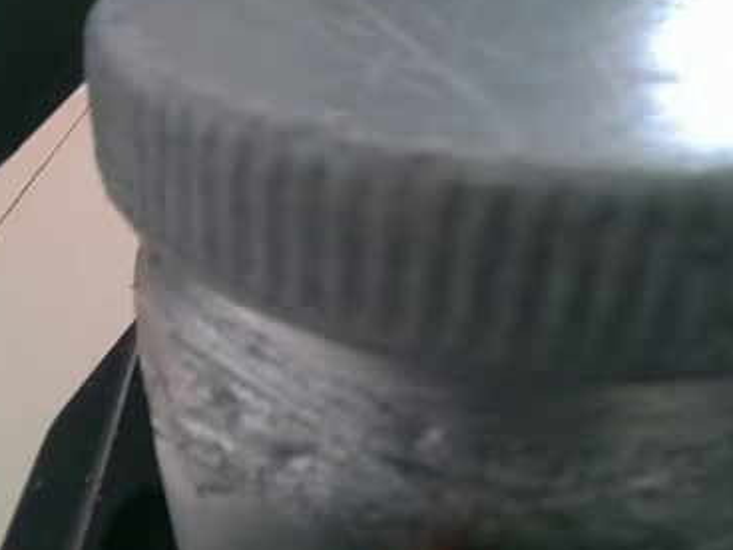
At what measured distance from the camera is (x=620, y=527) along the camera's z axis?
5.9 cm

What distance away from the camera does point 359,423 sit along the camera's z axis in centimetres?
5.7

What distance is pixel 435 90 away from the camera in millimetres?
52

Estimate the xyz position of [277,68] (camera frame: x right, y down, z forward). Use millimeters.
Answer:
(-6, -14, 53)

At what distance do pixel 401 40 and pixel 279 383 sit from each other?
0.089ft

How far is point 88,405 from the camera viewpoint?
2.79 inches

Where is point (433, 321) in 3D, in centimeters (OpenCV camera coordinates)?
(0.4, 0.3, 5.1)

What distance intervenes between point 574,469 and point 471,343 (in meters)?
0.013

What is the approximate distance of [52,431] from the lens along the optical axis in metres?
0.068

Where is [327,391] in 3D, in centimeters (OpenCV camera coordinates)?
(-0.3, 0.8, 5.7)

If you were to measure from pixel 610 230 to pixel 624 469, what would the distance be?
2.0 cm

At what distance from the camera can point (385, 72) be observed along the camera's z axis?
0.176 feet

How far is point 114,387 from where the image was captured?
7.3cm

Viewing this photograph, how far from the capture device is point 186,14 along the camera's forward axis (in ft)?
0.195

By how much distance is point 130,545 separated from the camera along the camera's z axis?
64 millimetres

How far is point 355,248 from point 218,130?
0.012m
